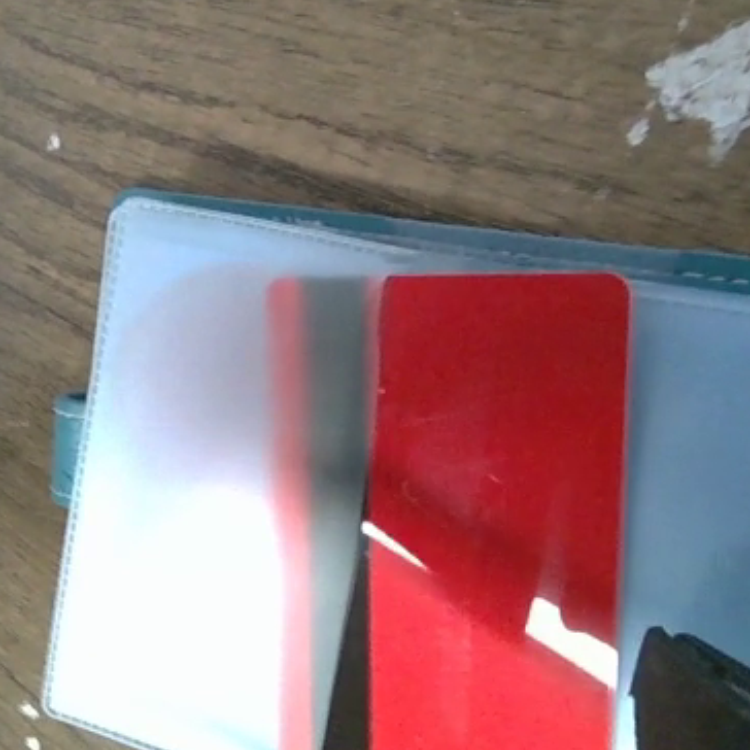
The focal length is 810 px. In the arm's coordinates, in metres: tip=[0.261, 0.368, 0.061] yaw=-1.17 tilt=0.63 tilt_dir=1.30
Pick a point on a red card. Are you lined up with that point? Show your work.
Red card: at (503, 371)
Going straight down, the gripper lands at: (403, 612)
Gap right in the image: about 0.015 m
Gap up in the image: about 0.036 m
Image right, in the arm's axes = (cos(yaw), sin(yaw)) = (cos(-1.17), sin(-1.17)) = (0.390, -0.921)
Image up, in the arm's axes = (-sin(yaw), cos(yaw)) = (0.921, 0.390)
Move = gap right * image right + gap up * image up = 0.015 * (0.390, -0.921) + 0.036 * (0.921, 0.390) = (0.039, 0.000) m
Goal = tip + move = (0.261, 0.368) + (0.039, 0.000) = (0.300, 0.368) m
Length of the move = sqrt(0.039^2 + 0.000^2) = 0.039 m
Lined up (within 0.02 m)? 0.039 >= 0.02, so no
